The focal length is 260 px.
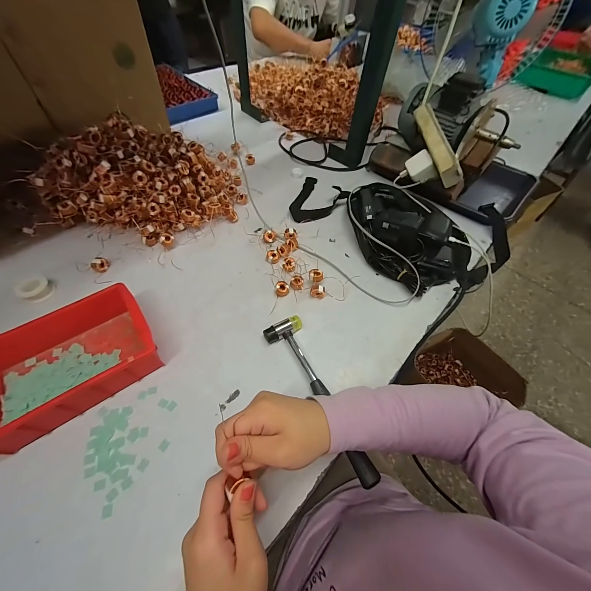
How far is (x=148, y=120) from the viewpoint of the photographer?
0.65 metres

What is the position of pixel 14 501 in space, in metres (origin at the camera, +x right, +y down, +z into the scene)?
(-0.304, 0.223, 0.276)

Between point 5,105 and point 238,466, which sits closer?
point 238,466

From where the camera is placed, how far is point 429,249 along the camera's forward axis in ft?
1.59

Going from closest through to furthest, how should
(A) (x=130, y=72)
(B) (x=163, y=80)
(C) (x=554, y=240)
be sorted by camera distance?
1. (A) (x=130, y=72)
2. (B) (x=163, y=80)
3. (C) (x=554, y=240)

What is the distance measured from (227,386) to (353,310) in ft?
0.78

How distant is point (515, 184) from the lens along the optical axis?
665 mm

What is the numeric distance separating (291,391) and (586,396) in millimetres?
1476

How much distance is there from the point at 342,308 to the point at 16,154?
72.4 centimetres

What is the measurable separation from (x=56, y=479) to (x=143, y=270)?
30.9cm

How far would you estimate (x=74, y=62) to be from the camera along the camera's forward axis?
495 millimetres

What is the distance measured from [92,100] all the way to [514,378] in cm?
135.9

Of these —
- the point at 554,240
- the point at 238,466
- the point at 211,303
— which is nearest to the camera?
the point at 238,466

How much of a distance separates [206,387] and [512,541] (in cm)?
33.8

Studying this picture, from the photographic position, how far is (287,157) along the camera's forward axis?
0.71m

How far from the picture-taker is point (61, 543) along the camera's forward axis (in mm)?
263

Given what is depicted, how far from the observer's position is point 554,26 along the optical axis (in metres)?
0.65

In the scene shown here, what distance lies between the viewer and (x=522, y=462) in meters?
0.22

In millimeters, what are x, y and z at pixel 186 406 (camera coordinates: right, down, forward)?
(-149, 151, 347)

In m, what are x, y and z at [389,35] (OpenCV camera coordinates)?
(0.179, -0.493, 0.484)

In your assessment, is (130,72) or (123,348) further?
(130,72)

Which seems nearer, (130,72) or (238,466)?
(238,466)

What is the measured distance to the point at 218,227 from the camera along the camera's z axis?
539 millimetres
